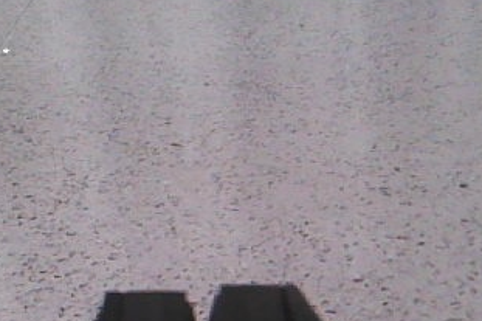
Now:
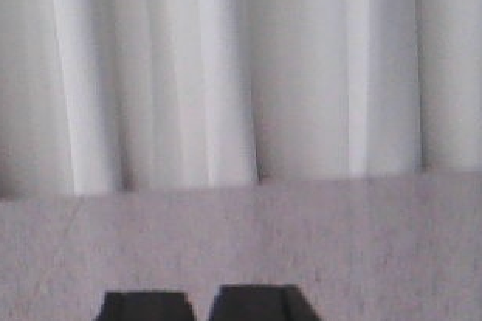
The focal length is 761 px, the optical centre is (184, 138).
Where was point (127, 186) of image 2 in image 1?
out of view
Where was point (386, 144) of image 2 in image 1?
out of view
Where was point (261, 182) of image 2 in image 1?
out of view
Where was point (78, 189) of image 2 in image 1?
out of view
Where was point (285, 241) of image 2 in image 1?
out of view
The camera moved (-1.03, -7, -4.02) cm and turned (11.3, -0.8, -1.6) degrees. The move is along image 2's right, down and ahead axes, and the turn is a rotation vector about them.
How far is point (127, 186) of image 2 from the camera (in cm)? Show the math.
In image 1: out of view, so can't triangulate
Estimated depth ≈ 76.6 cm
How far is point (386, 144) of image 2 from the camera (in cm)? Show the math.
In image 1: out of view, so can't triangulate
Estimated depth ≈ 73.2 cm
